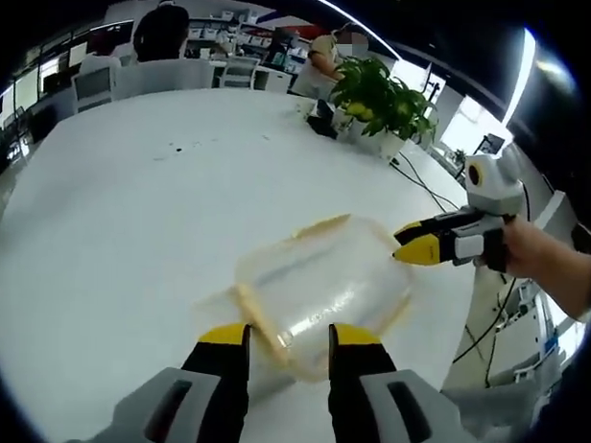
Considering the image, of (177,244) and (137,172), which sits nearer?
(177,244)

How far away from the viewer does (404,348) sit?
0.200 m

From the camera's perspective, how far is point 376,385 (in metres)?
0.046

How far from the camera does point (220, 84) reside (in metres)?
2.270

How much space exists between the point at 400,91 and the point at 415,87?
5.472 meters

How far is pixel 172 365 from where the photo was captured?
0.388 ft

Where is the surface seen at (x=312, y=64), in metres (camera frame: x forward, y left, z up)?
(1.136, -0.130, 1.132)

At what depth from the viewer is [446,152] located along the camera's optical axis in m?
3.404

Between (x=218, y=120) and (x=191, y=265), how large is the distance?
0.426 m

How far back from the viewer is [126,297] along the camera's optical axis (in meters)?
0.139

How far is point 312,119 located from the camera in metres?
0.668

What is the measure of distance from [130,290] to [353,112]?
0.618 meters

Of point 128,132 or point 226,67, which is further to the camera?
point 226,67

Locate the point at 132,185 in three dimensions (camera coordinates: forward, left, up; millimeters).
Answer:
(234, 248, 59)

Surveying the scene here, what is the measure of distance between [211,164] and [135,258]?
8.20 inches

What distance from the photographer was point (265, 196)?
0.308 meters

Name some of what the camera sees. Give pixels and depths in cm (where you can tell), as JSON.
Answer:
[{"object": "clear plastic container", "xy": [318, 282]}, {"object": "white table", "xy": [130, 205], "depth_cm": 21.0}, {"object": "yellow latch", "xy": [259, 325]}, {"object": "potted plant", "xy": [376, 90], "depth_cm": 48.5}]

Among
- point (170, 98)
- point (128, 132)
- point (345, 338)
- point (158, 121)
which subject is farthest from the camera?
point (170, 98)
